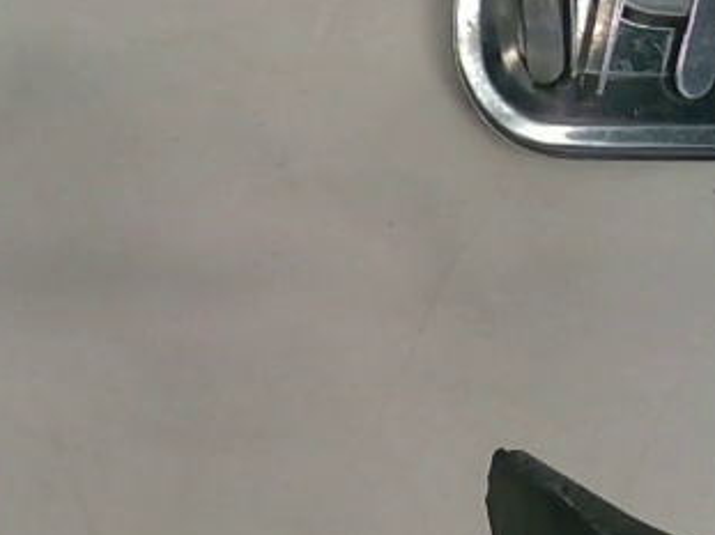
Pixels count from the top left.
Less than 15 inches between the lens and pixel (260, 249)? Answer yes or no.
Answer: yes
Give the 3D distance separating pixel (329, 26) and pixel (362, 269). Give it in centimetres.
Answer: 6.7
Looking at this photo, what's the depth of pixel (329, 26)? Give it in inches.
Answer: 9.5
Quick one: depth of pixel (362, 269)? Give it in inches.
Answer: 10.1
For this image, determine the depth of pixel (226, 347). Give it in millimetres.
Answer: 253
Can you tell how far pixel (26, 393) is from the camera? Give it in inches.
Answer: 9.6
